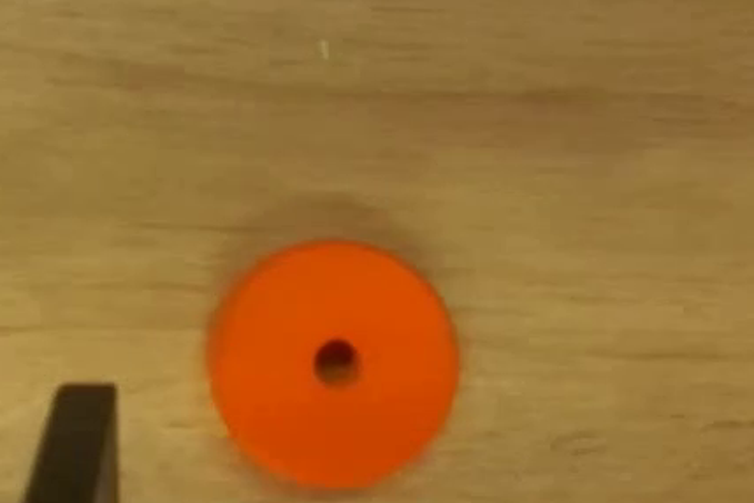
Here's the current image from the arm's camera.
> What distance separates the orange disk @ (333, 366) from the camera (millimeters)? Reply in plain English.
Seen from the camera, the orange disk @ (333, 366) lies at a depth of 194 millimeters.
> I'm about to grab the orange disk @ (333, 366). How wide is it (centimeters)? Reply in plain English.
To fit around the orange disk @ (333, 366), the fingers should spread 3.6 centimeters.
